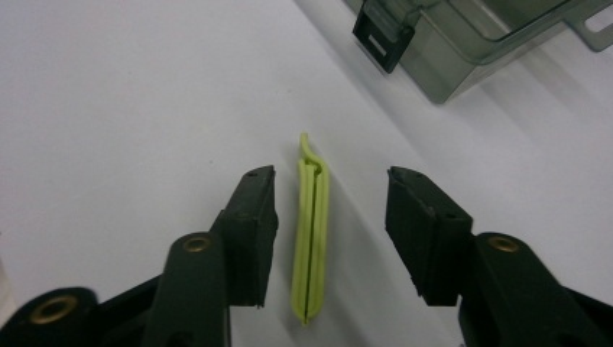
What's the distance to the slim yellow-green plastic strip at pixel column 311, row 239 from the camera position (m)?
Close to 0.114 metres.
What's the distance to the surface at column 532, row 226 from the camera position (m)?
Close to 0.124 metres.
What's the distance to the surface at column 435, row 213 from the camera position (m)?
Close to 0.071 metres.
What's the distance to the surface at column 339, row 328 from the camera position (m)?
Close to 0.108 metres.
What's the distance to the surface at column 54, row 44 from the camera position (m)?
Close to 0.143 metres.
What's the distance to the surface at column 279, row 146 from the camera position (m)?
Close to 0.130 metres.
